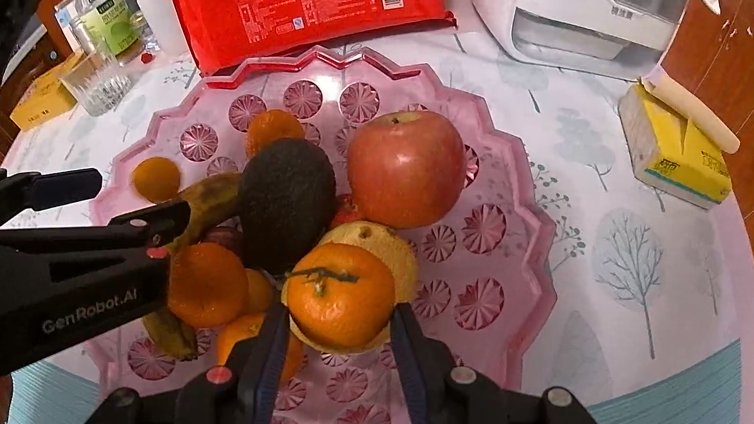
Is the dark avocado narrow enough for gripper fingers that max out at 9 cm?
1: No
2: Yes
2
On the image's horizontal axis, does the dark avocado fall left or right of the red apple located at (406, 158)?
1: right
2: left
2
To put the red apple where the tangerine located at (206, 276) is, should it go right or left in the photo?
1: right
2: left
2
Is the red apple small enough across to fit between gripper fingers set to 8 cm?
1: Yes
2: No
1
